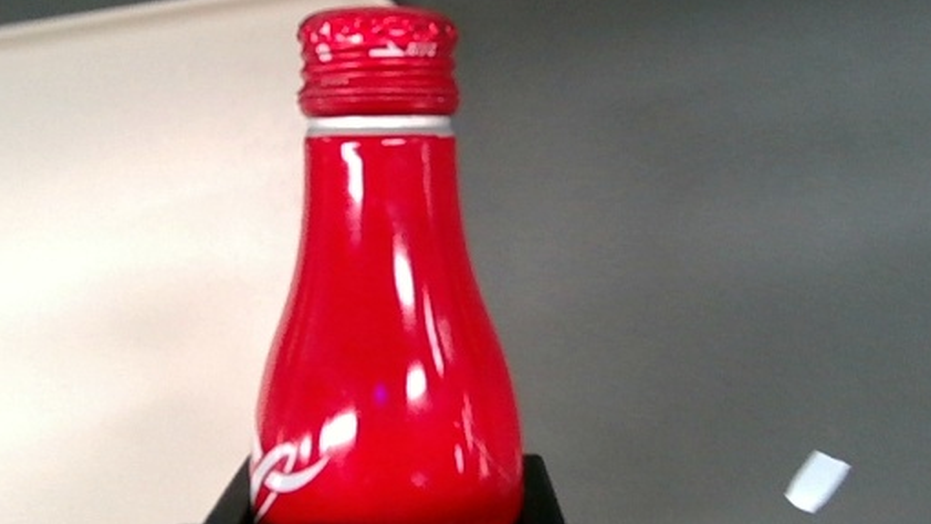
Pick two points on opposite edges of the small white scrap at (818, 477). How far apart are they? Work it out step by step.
True size: about 2.9 cm
Edge pixels: (798, 508), (832, 458)
Size in the image = sqrt((832 - 798)^2 + (508 - 458)^2) = 60 px
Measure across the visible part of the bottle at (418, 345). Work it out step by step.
True size: about 4.2 cm
Edge pixels: (272, 345), (499, 345)
Size in the image = 499 - 272 = 227 px
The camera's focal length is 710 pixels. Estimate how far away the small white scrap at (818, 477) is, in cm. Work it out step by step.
Depth = focal length * true size / size in the image = 710 * 2.9 / 60 = 34.3 cm
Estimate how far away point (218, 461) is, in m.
0.332
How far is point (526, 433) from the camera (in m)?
0.330
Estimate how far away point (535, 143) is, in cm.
31.1
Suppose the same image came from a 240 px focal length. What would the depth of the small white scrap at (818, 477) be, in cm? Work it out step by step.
Depth = focal length * true size / size in the image = 240 * 2.9 / 60 = 11.6 cm
